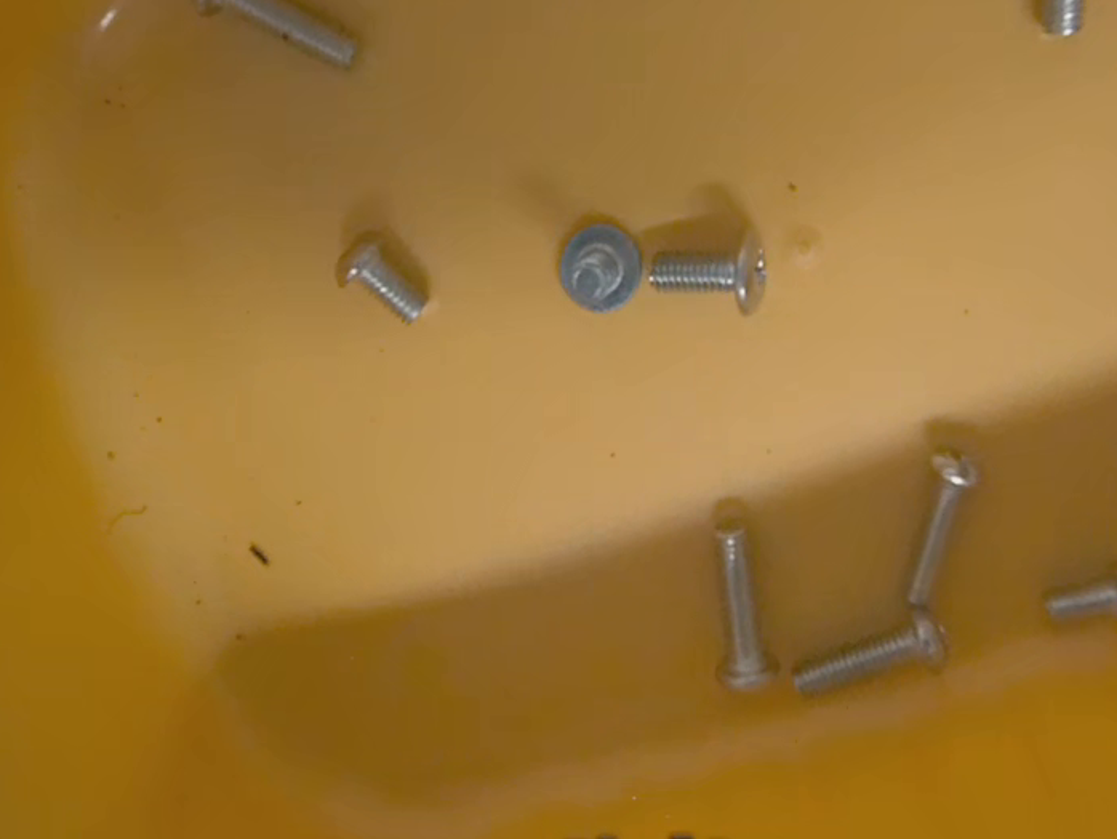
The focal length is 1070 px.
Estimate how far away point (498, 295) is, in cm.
15.6
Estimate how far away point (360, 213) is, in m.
0.156
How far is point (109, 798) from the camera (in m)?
0.145
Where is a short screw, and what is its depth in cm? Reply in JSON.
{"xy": [914, 647], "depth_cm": 16.0}
